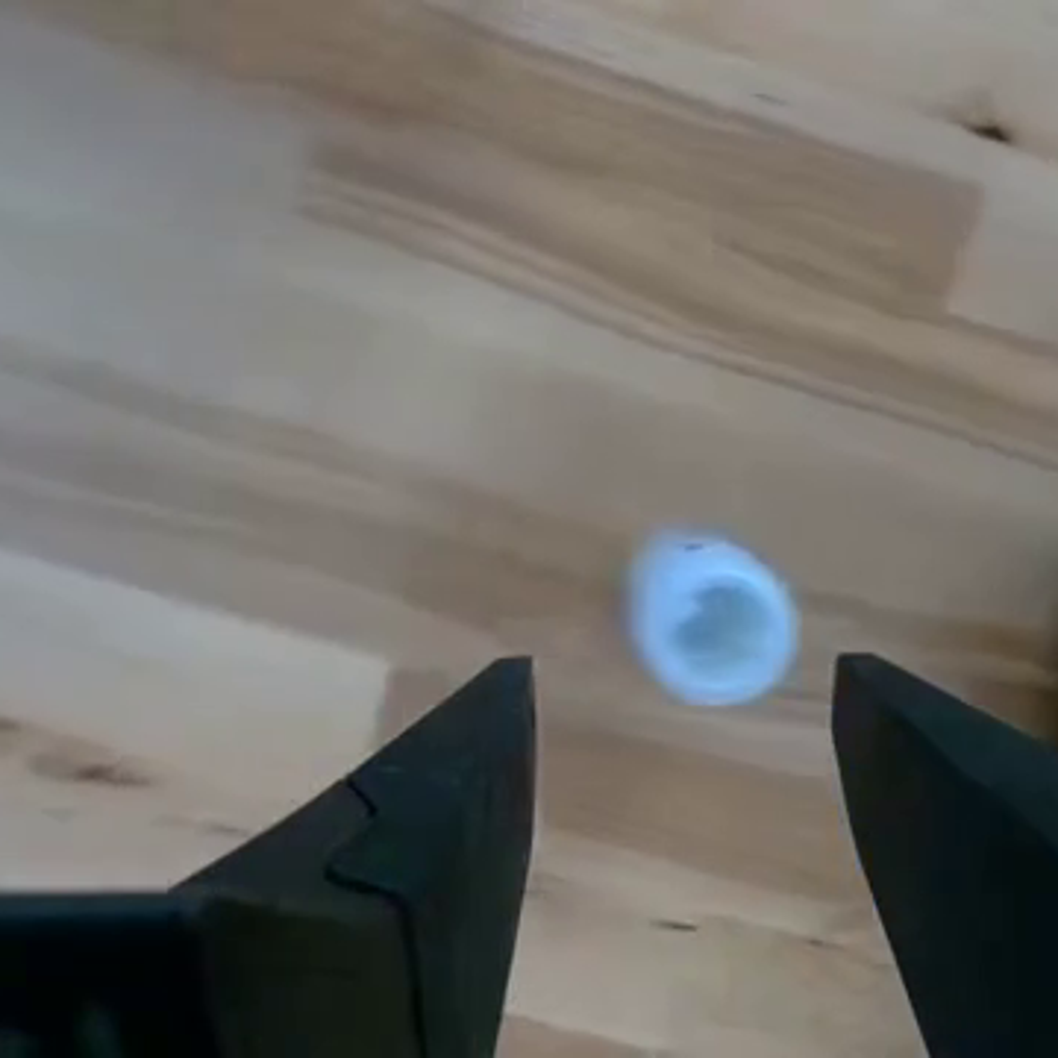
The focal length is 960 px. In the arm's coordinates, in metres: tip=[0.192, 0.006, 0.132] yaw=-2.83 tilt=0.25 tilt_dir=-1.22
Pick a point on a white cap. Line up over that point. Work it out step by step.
White cap: at (712, 603)
Going straight down, the gripper lands at: (653, 539)
Gap right in the image ≈ 0.010 m
Gap up in the image ≈ -0.006 m
Image right, in the arm's axes = (cos(yaw), sin(yaw)) = (cos(-2.83), sin(-2.83)) = (-0.952, -0.307)
Image up, in the arm's axes = (-sin(yaw), cos(yaw)) = (0.307, -0.952)
Move = gap right × image right + gap up × image up = 0.010 × (-0.952, -0.307) + (-0.006) × (0.307, -0.952) = (-0.011, 0.003) m
Target = tip + move = (0.192, 0.006) + (-0.011, 0.003) = (0.181, 0.009) m
Distance to move = √((-0.011)² + 0.003²) = 0.011 m
Lined up before moving (within 0.02 m)? 0.011 < 0.02, so yes
